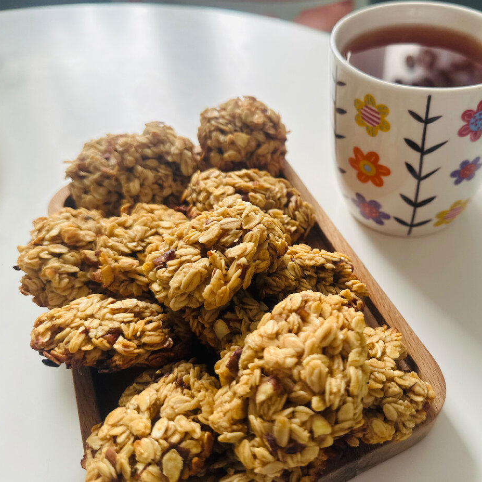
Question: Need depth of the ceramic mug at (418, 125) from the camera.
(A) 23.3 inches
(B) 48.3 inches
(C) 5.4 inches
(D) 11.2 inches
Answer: (D) 11.2 inches

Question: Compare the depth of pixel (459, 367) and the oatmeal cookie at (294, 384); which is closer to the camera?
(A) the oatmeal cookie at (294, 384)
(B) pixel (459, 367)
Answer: (A) the oatmeal cookie at (294, 384)

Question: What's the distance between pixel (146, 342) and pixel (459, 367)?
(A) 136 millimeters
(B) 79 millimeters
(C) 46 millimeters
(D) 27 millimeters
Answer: (A) 136 millimeters

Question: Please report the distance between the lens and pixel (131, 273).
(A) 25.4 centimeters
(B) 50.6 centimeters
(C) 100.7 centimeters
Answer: (A) 25.4 centimeters

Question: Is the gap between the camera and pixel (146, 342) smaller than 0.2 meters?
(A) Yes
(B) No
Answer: (B) No

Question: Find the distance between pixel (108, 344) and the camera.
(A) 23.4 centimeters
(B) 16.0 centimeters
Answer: (A) 23.4 centimeters

